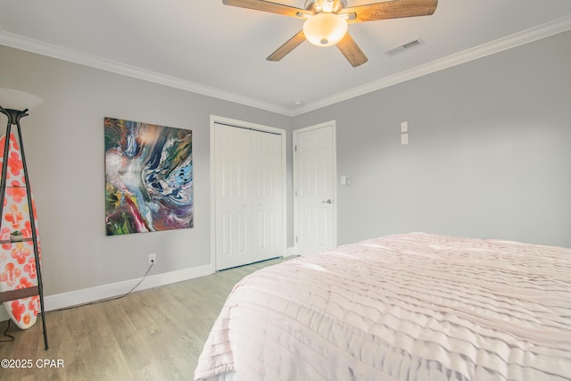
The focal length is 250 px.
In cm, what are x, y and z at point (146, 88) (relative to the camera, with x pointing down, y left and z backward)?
(-117, 159, -289)

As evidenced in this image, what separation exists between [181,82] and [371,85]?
7.78 feet

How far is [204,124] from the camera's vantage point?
332cm

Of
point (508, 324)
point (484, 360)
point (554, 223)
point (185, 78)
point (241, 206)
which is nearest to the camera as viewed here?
point (484, 360)

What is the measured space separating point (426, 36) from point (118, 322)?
363 cm

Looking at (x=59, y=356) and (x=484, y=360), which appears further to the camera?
(x=59, y=356)

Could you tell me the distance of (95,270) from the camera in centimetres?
257

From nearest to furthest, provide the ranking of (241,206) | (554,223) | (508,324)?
(508,324) < (554,223) < (241,206)

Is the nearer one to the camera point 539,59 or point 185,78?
point 539,59

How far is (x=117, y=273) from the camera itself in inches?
106

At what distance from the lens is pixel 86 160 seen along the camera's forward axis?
2.52 metres

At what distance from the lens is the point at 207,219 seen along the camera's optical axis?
131 inches

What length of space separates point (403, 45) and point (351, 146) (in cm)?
136

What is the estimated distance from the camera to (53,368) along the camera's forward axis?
1577mm

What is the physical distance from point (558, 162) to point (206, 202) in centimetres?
354

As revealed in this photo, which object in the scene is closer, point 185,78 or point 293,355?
point 293,355

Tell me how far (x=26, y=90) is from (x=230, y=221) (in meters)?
2.43

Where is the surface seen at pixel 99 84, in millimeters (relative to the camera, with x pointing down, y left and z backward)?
(-1095, 1919, -2600)

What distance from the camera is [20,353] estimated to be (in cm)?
171

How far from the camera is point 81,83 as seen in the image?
2.51 m

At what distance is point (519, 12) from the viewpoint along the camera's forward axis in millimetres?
1938

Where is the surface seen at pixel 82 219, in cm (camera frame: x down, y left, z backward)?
(28, 201, -250)

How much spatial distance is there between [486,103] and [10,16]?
4113 millimetres
